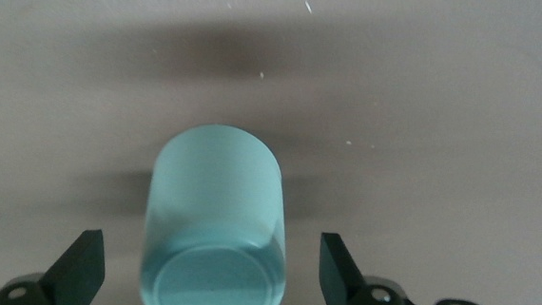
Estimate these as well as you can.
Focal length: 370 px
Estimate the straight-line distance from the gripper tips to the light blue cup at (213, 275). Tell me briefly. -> The Euclidean distance from the gripper fingertips to the light blue cup at (213, 275) is 3.3cm.
